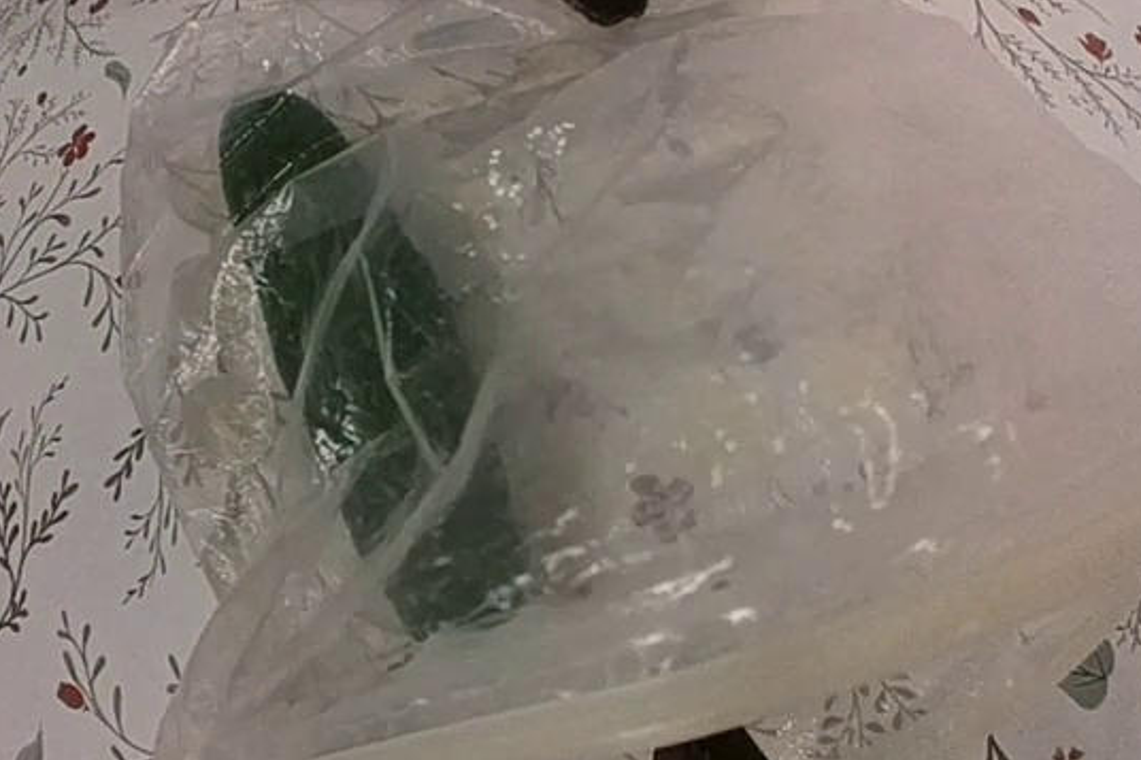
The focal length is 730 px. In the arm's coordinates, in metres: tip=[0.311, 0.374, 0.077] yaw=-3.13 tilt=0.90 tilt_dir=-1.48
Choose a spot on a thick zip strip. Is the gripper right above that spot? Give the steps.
Thick zip strip: at (695, 697)
Spot straight below the gripper: (567, 673)
Error right in the picture: about 0.021 m
Error up in the picture: about -0.001 m
Picture right, in the arm's axes = (cos(yaw), sin(yaw)) = (cos(-3.13), sin(-3.13)) = (-1.000, -0.012)
Picture up, in the arm's axes = (-sin(yaw), cos(yaw)) = (0.012, -1.000)
Move = error right * picture right + error up * picture up = 0.021 * (-1.000, -0.012) + (-0.001) * (0.012, -1.000) = (-0.021, 0.001) m
Goal = tip + move = (0.311, 0.374) + (-0.021, 0.001) = (0.290, 0.375) m
Length of the move = sqrt((-0.021)^2 + 0.001^2) = 0.021 m
Lined up (within 0.02 m)? 0.021 >= 0.02, so no
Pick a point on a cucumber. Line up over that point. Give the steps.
Cucumber: at (362, 365)
Spot straight below the gripper: (567, 673)
Error right in the picture: about -0.048 m
Error up in the picture: about 0.077 m
Picture right, in the arm's axes = (cos(yaw), sin(yaw)) = (cos(-3.13), sin(-3.13)) = (-1.000, -0.012)
Picture up, in the arm's axes = (-sin(yaw), cos(yaw)) = (0.012, -1.000)
Move = error right * picture right + error up * picture up = -0.048 * (-1.000, -0.012) + 0.077 * (0.012, -1.000) = (0.049, -0.076) m
Goal = tip + move = (0.311, 0.374) + (0.049, -0.076) = (0.360, 0.298) m
Length of the move = sqrt(0.049^2 + (-0.076)^2) = 0.090 m
Already lined up (within 0.02 m)? 0.090 >= 0.02, so no
